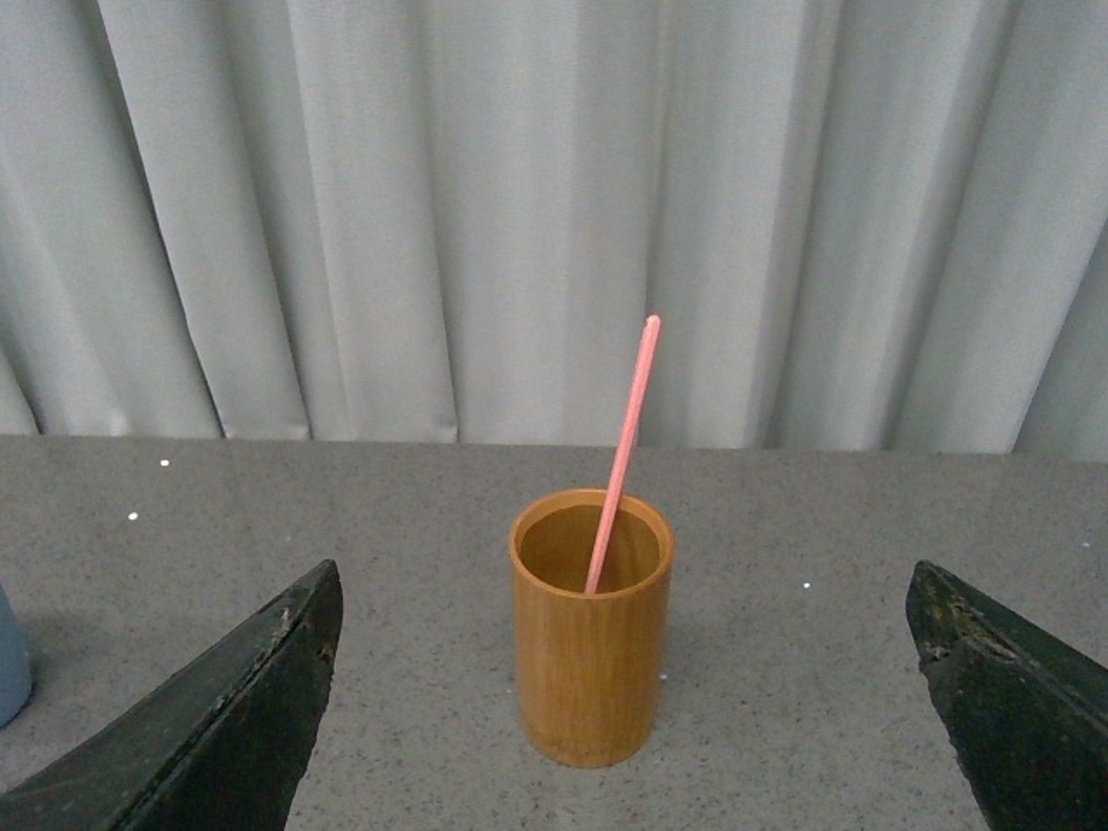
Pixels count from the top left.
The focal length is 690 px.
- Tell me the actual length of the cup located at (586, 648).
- 15 cm
